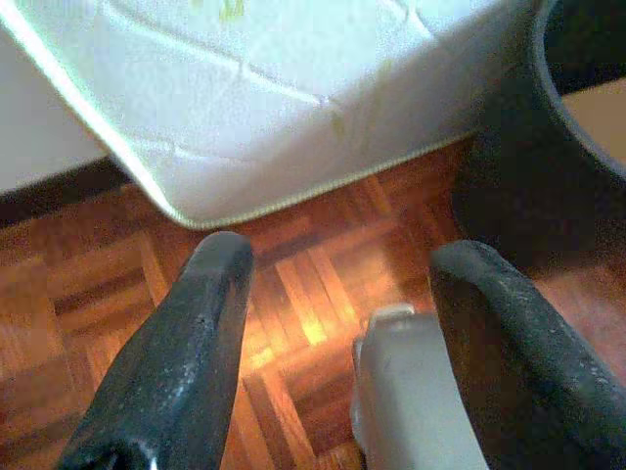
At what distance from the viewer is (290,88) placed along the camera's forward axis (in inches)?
14.68

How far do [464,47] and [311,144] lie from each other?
0.197 m

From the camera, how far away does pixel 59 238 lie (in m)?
0.619

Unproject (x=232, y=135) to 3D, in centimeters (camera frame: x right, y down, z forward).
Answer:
(-8.4, -9.9, 40.1)

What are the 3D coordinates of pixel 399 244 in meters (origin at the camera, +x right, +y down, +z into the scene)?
(0.125, 0.015, 0.599)

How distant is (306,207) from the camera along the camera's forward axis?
2.049 ft

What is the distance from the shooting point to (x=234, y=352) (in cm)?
7.9

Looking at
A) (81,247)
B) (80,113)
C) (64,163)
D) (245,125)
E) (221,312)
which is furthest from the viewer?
(81,247)

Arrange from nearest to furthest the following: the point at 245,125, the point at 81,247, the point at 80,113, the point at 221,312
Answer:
the point at 221,312, the point at 80,113, the point at 245,125, the point at 81,247

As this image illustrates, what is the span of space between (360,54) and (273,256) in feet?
1.083

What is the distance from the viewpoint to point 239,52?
309 mm

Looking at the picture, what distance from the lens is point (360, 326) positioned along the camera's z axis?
0.570m

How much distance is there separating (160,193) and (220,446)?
0.409 m

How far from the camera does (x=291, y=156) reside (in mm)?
488

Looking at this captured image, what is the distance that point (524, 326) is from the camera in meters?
0.064

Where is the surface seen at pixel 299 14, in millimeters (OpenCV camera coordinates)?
(-12, -167, 301)

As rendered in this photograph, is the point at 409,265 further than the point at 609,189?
Yes

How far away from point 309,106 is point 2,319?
1.842 ft

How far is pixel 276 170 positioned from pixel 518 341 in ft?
1.517

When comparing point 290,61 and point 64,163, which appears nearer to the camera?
point 290,61

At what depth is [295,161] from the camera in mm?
505

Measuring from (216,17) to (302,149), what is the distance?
222 millimetres

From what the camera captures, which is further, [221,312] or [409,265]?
[409,265]
